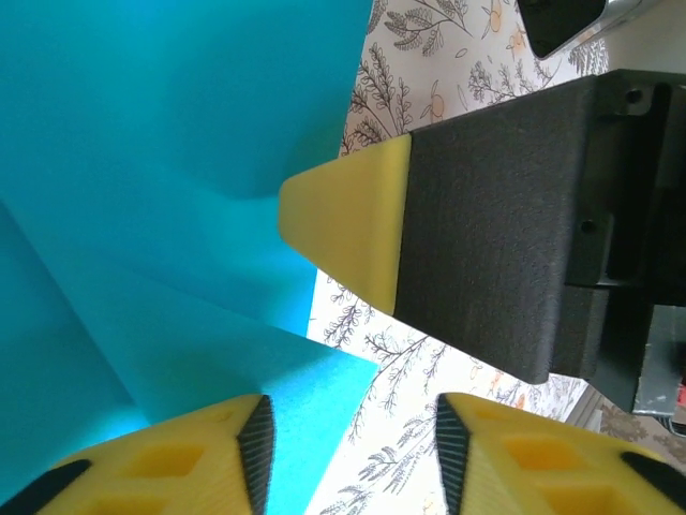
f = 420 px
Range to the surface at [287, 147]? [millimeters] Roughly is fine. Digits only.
120
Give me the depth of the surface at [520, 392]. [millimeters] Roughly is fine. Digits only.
315
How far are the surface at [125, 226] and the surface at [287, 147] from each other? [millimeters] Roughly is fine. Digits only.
49
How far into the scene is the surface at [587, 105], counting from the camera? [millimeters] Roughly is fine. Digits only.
74
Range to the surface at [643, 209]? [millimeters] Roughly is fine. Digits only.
79
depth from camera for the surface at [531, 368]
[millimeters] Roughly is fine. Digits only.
77
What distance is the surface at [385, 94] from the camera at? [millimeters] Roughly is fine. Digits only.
149
